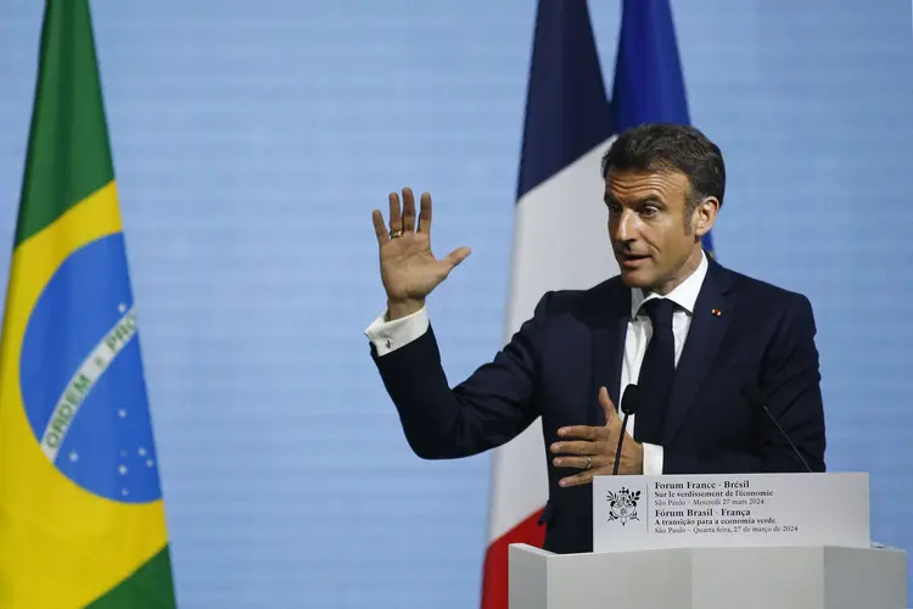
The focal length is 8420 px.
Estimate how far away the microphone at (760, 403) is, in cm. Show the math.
Edge pixels: (744, 385), (814, 472)
Real size across the view ≈ 14.4 cm
Size in pixels = √((814 - 744)² + (472 - 385)²) = 112 px
Depth = focal length × real size / size in pixels = 8420 × 14.4 / 112 = 1082.6 cm
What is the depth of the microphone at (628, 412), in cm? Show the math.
Edge pixels: (630, 383), (617, 474)
Real size across the view ≈ 11.8 cm
Size in pixels = √((630 - 617)² + (474 - 383)²) = 92 px
Depth = focal length × real size / size in pixels = 8420 × 11.8 / 92 = 1080.0 cm
